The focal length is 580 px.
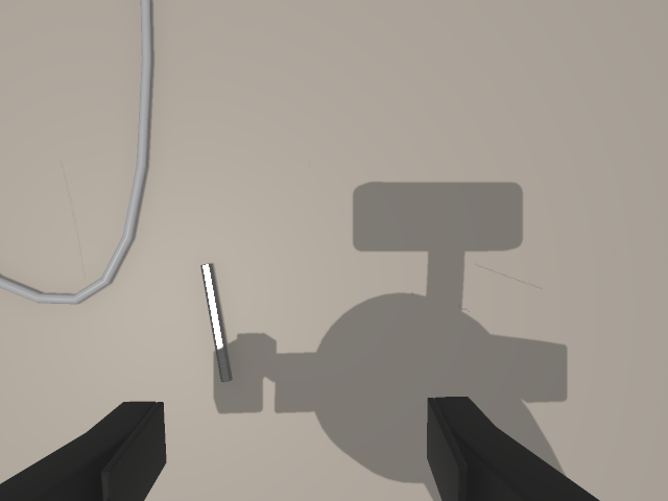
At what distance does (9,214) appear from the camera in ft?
0.822

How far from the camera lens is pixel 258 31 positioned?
0.261 metres

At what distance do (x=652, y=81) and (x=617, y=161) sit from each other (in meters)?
0.042

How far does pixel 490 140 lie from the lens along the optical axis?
0.268 meters

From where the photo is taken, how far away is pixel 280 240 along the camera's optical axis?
0.260m

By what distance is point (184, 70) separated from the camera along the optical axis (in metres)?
0.258

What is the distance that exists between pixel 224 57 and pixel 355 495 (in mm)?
205

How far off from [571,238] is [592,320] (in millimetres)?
39

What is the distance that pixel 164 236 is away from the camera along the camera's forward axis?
0.255 m

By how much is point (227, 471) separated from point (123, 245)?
109 millimetres

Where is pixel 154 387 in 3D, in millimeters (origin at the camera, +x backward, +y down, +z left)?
(-253, 60, 79)

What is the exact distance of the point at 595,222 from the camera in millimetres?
271

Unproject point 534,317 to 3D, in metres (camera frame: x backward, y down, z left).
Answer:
(-0.268, 0.031, -0.093)

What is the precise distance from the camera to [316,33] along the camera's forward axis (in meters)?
0.263

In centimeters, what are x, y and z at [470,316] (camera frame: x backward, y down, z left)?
(-26.6, 3.0, -6.2)

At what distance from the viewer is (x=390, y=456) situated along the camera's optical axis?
0.261 meters

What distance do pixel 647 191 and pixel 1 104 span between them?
0.296 metres
